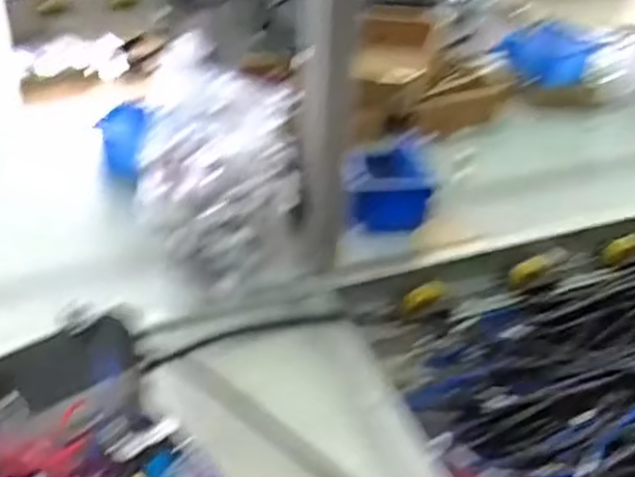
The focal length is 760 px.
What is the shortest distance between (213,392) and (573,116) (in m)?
0.847

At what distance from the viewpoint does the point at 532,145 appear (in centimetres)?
115.8

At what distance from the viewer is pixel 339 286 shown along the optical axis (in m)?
0.832

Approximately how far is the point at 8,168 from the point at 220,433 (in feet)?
2.004

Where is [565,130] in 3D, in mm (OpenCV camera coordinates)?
(396, -173, 1207)

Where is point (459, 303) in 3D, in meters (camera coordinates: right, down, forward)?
(0.163, 0.074, 0.866)

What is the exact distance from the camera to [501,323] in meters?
0.849

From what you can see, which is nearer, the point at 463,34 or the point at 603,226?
the point at 603,226

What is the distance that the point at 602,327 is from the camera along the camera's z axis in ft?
2.765

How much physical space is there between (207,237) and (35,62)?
3.139ft

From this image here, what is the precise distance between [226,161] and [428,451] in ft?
1.147

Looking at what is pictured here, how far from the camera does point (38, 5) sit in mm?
1549

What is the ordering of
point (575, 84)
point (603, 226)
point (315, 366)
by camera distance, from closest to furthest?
point (315, 366) → point (603, 226) → point (575, 84)

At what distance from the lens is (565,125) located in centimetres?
122.0

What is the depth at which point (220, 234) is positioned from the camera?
0.789 metres

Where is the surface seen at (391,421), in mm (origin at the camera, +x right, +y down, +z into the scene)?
(67, 167, 690)

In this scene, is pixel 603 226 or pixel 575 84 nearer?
pixel 603 226

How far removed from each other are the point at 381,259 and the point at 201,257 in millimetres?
208

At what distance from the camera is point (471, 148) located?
3.537 ft

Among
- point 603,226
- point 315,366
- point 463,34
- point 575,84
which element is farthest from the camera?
point 463,34

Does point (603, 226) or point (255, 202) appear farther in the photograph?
point (603, 226)

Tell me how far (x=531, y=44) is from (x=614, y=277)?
1.757ft

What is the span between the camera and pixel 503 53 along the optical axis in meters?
1.324
